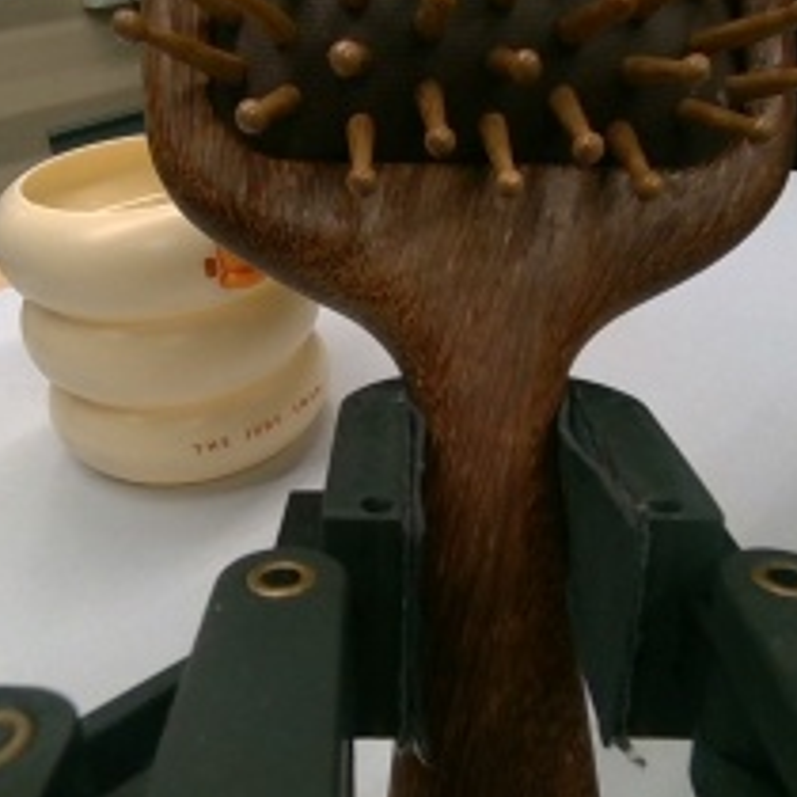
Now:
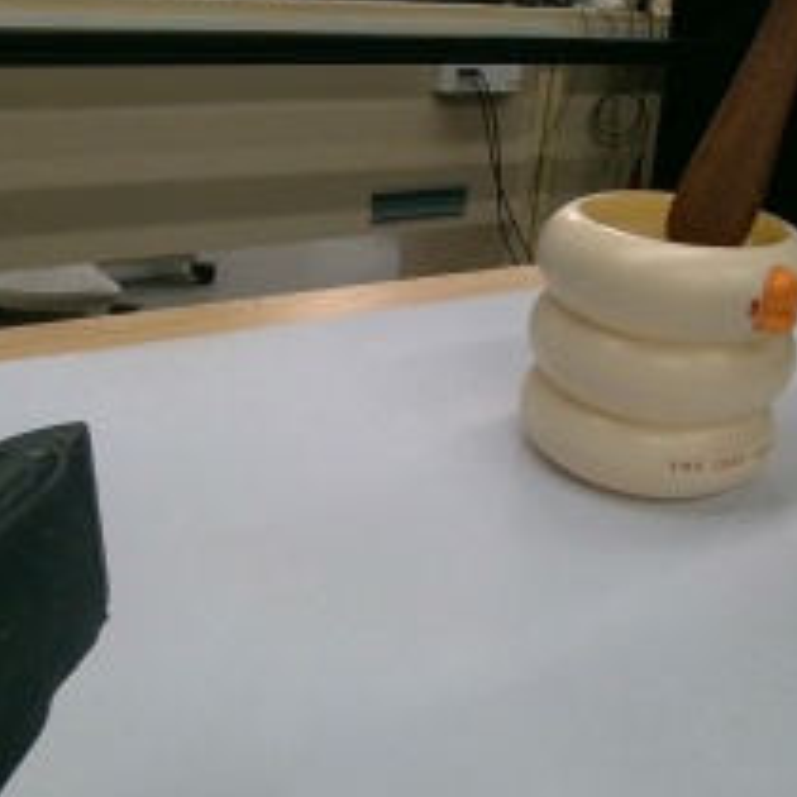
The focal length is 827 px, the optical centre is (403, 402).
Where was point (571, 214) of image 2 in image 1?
[15, 194]
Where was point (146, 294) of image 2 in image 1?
out of view
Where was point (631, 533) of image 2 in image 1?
[172, 531]
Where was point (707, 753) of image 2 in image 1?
hidden
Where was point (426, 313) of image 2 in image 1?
out of view
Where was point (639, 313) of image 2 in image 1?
[95, 300]
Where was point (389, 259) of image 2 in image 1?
hidden
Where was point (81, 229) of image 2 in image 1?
out of view
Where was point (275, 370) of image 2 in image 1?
out of view
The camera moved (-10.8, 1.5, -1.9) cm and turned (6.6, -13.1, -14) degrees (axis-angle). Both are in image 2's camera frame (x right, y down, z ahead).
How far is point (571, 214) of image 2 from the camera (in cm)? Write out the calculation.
Same point in image 1: (15, 194)
Lens distortion: small
Without the rotation = (15, 194) rotated by (-6.6, 13.1, 14) degrees = (275, 246)
Shift in x = 275 - 571 = -296 px
Pixels from centre = 275 - 403 = -128 px
Depth = (focal length · move right - pixels from centre · move ahead) / shift = (827 · (-10.8) - (-128) · (-1.9)) / (-296) = (-8931.6 - 243.2) / (-296) = -9174.8 / (-296) = 31.0 cm
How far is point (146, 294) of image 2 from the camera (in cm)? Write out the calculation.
Same point in image 1: out of view, so can't triangulate
Estimated depth ≈ 203.6 cm
